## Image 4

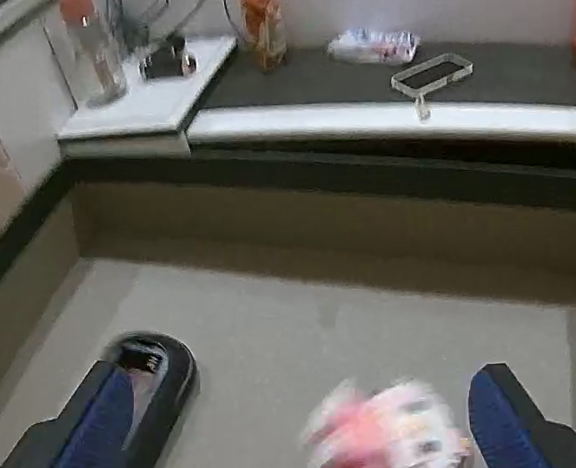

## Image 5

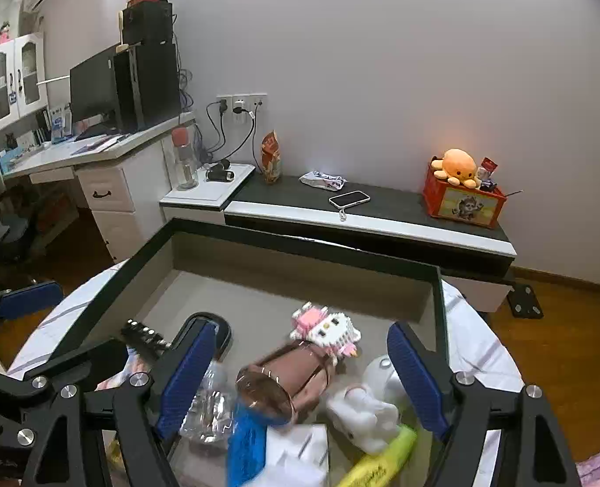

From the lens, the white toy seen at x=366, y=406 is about 13.2 centimetres away.
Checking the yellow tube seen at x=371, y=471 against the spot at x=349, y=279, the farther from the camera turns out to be the spot at x=349, y=279.
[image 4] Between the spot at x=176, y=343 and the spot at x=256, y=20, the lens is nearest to the spot at x=176, y=343.
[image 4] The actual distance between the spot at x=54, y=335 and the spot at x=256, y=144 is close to 75.0 centimetres.
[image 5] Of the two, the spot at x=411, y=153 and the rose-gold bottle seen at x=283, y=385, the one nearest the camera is the rose-gold bottle seen at x=283, y=385.
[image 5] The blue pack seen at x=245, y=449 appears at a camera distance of 13.3 centimetres.
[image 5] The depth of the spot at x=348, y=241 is 94.6 centimetres.
